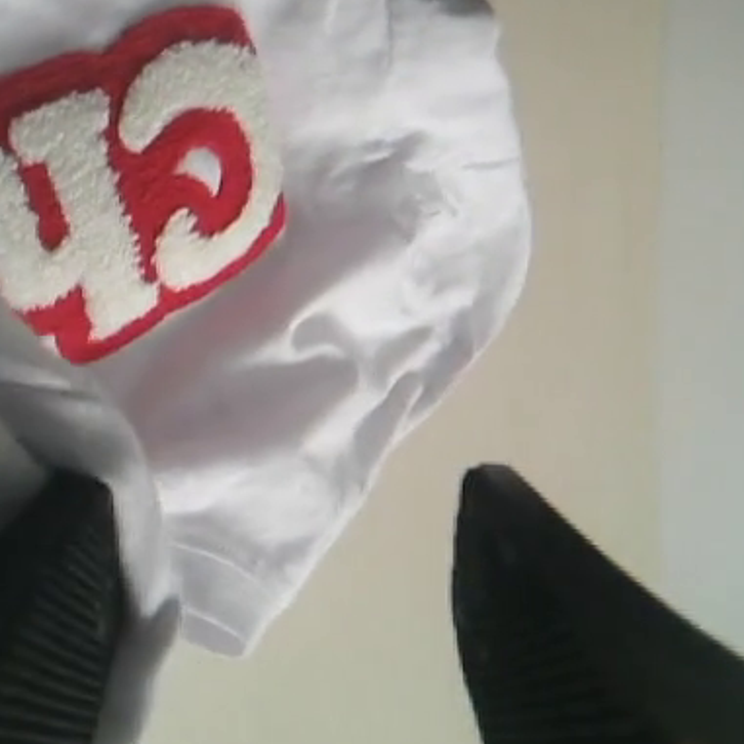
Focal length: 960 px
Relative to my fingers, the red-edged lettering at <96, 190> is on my left.
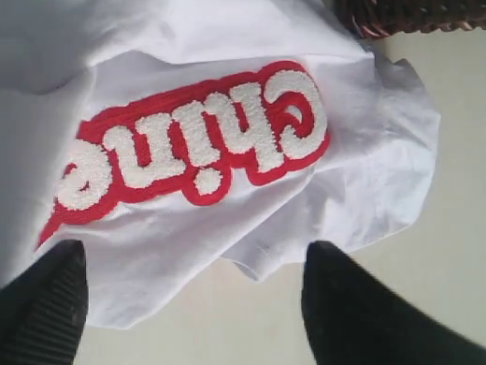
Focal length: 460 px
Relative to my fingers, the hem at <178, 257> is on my left.
